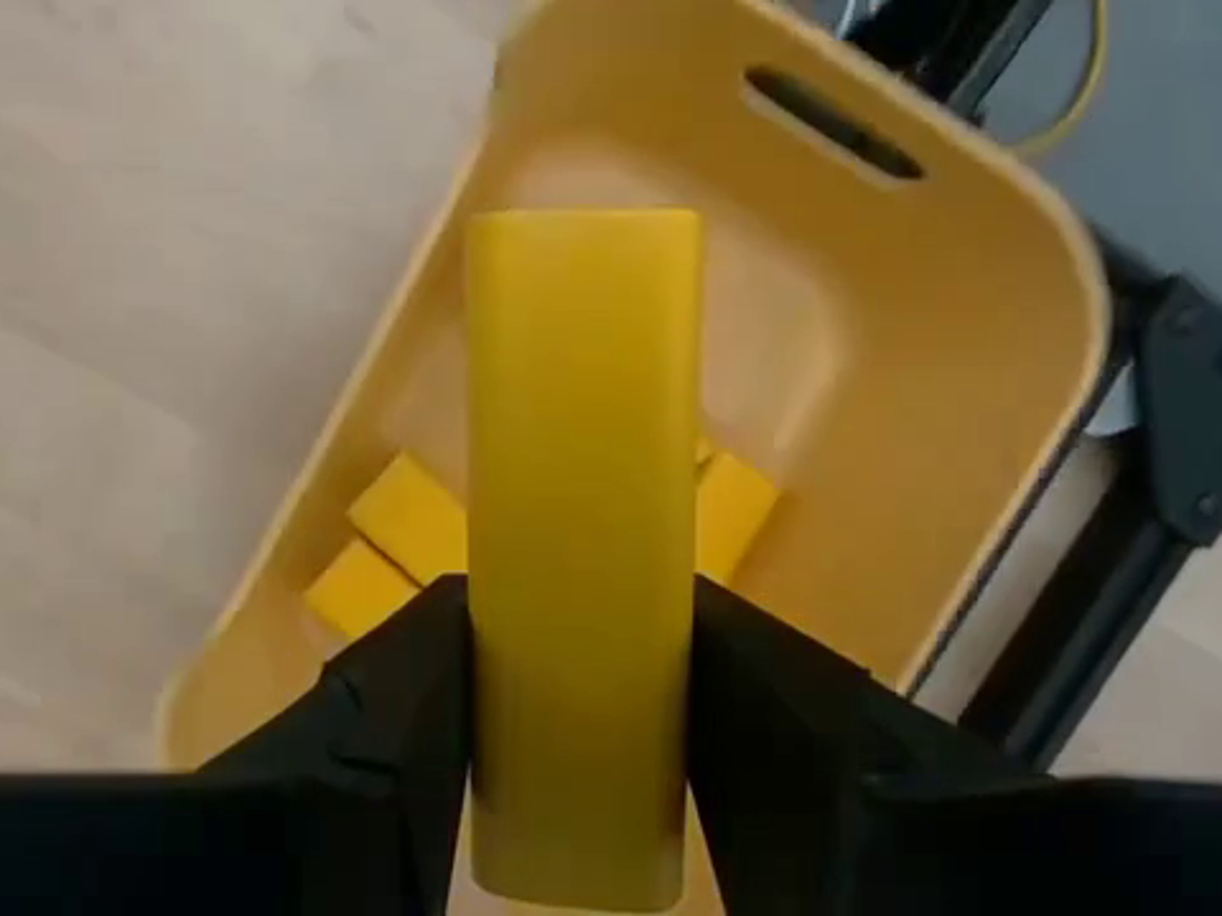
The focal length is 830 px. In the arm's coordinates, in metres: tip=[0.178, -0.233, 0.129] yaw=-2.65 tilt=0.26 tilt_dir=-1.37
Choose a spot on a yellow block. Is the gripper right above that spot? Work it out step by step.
Yellow block: pixel (584, 510)
Spot straight below the gripper: (573, 603)
Error right in the image ~ -0.003 m
Error up in the image ~ 0.016 m
Image right, in the arm's axes = (cos(yaw), sin(yaw)) = (cos(-2.65), sin(-2.65)) = (-0.882, -0.472)
Image up, in the arm's axes = (-sin(yaw), cos(yaw)) = (0.472, -0.882)
Move = error right * image right + error up * image up = -0.003 * (-0.882, -0.472) + 0.016 * (0.472, -0.882) = (0.010, -0.013) m
Target = tip + move = (0.178, -0.233) + (0.010, -0.013) = (0.188, -0.246) m
Length of the move = sqrt(0.010**2 + (-0.013)**2) = 0.016 m
Lined up (within 0.02 m)? 0.016 < 0.02, so yes
